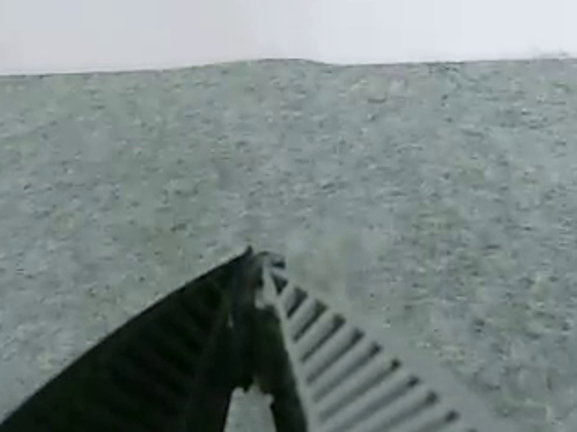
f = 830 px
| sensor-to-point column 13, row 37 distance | 19.4 inches |
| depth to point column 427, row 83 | 16.8 inches |
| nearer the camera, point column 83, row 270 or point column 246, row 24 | Point column 83, row 270 |
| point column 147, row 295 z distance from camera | 12.6 inches |
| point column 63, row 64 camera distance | 19.6 inches |
